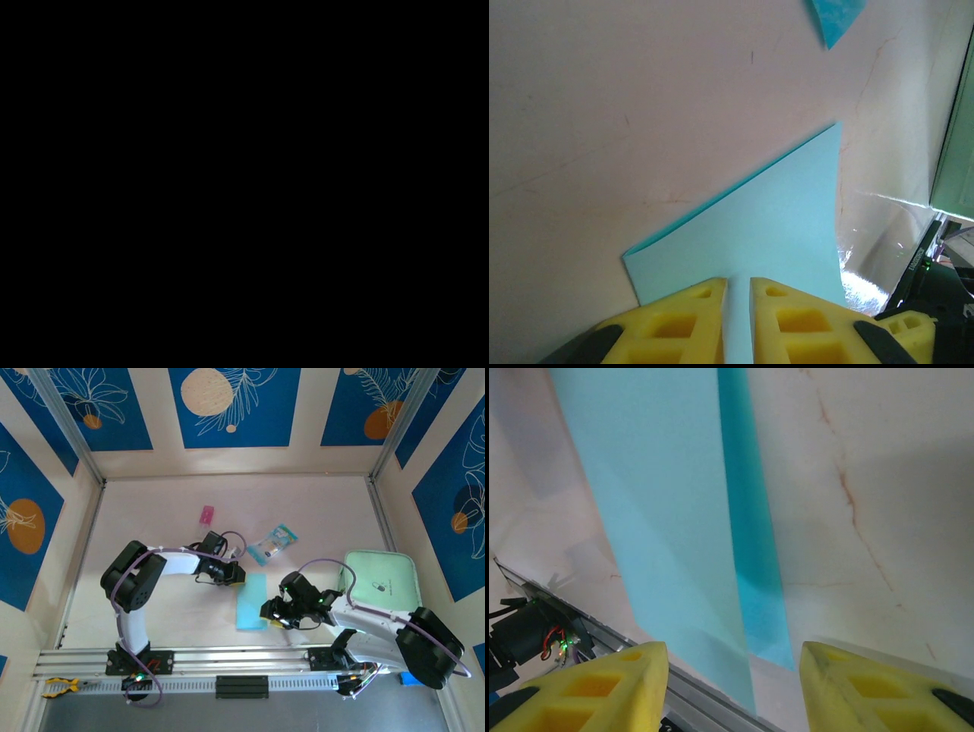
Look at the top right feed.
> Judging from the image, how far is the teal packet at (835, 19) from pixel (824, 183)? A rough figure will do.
~6 cm.
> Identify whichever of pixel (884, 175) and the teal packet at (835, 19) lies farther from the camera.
Pixel (884, 175).
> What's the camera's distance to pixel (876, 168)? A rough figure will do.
~18 cm.
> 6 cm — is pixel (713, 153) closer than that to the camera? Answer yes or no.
No.
